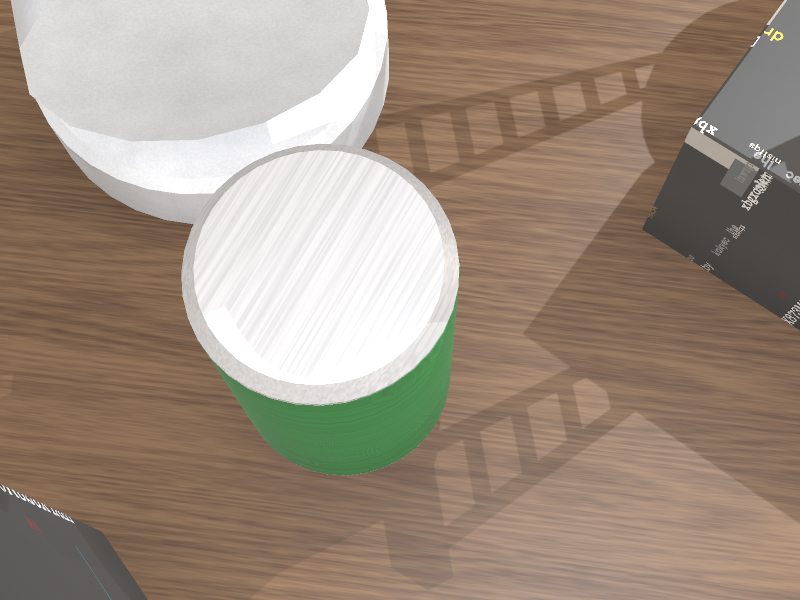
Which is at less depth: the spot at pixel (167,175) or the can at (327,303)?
Closer: the can at (327,303)
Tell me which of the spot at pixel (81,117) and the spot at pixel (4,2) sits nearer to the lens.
The spot at pixel (81,117), I think.
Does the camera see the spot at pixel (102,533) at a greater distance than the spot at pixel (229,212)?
yes
